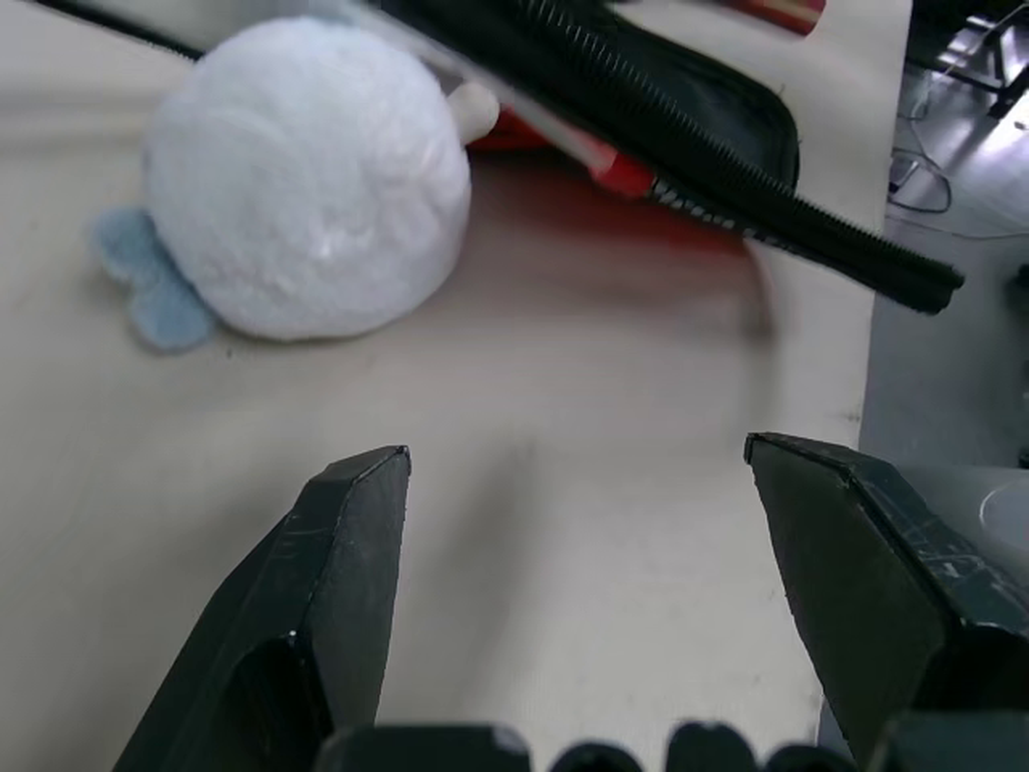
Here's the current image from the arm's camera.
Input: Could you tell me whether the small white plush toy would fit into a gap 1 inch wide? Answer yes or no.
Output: no
